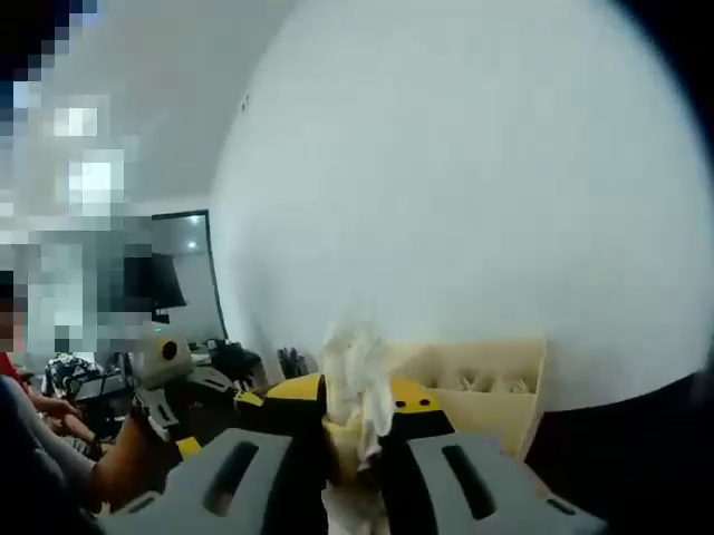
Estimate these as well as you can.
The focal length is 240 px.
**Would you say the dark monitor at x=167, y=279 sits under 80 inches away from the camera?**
Yes.

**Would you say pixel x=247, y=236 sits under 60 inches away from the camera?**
Yes.

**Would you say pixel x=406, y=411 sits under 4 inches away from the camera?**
Yes.

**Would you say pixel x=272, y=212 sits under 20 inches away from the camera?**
No.

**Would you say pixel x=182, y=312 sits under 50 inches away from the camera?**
No.

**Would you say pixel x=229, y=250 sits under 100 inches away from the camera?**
Yes.

